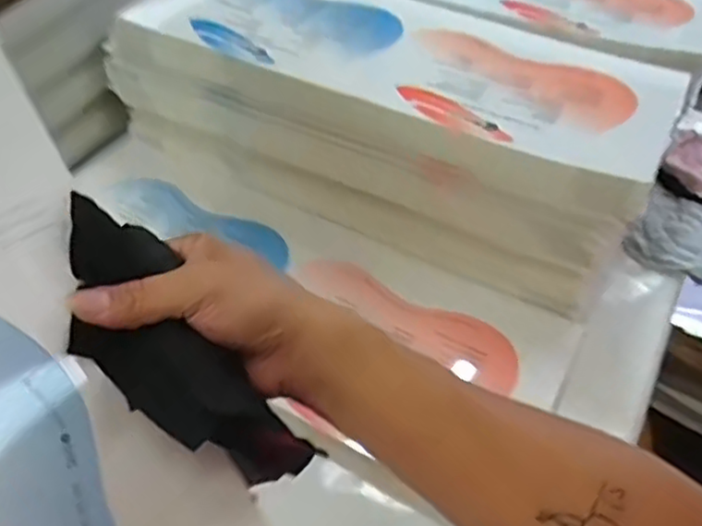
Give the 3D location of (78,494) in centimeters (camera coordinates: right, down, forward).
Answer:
(-12.5, 10.7, 30.2)

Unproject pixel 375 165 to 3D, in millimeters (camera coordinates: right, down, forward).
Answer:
(30, -118, 795)

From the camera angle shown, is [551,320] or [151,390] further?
[551,320]

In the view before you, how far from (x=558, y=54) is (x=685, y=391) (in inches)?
36.87

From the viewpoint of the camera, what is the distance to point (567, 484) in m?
0.314

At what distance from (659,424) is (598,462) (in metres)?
1.377

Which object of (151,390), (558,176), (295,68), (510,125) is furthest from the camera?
(295,68)

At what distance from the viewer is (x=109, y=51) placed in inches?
36.32

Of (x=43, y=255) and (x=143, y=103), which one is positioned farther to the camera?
(x=143, y=103)

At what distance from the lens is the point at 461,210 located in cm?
76.5

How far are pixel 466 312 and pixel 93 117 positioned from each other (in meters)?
0.612

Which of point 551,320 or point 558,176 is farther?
point 551,320

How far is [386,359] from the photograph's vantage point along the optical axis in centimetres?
33.3

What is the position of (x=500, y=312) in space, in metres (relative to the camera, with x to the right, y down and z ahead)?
(0.174, 0.058, 0.770)

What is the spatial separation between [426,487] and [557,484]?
2.64 inches

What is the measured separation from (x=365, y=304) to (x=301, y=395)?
0.444 m

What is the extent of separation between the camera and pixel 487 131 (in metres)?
0.713

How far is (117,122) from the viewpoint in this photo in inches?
39.04

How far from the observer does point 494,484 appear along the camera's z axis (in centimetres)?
32.1

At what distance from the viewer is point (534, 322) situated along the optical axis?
30.67 inches

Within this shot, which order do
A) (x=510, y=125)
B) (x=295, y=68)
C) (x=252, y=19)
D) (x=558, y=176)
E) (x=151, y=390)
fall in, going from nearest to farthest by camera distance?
(x=151, y=390), (x=558, y=176), (x=510, y=125), (x=295, y=68), (x=252, y=19)

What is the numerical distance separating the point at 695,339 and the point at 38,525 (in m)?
1.354

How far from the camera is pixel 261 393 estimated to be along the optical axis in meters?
0.345
